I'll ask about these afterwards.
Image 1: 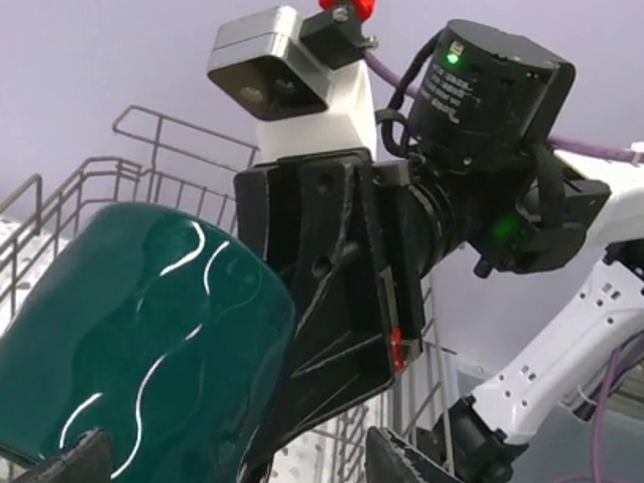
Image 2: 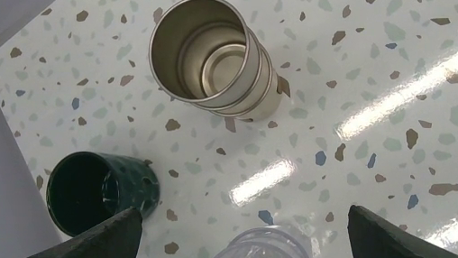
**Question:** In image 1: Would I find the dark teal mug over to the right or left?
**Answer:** left

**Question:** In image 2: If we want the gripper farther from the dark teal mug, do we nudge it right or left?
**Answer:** right

